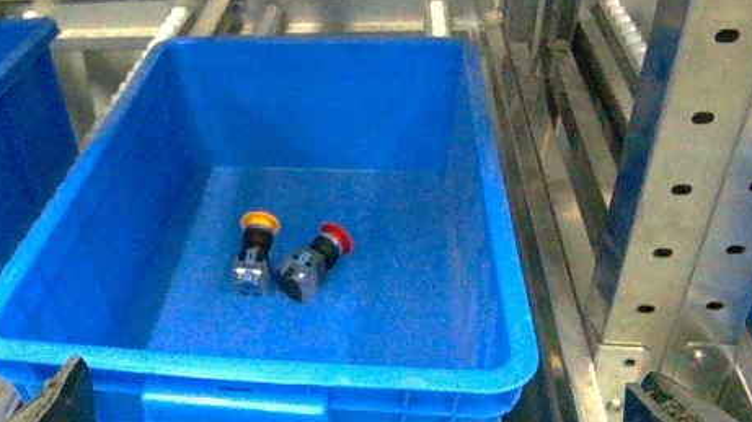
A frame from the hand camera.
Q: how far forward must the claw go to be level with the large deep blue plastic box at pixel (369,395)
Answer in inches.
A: ~7.2 in
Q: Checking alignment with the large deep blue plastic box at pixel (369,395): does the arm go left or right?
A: right
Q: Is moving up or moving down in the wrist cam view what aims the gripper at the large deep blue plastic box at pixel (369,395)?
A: down
